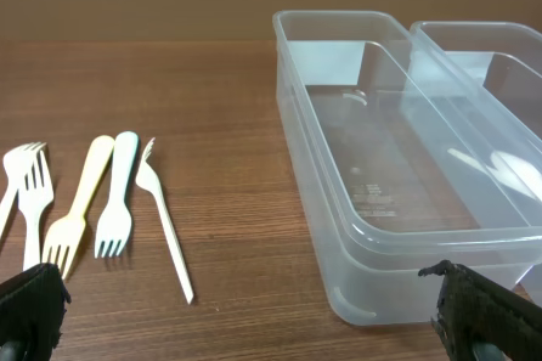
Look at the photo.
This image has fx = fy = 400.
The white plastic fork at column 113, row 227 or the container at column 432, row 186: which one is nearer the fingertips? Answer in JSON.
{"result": "white plastic fork"}

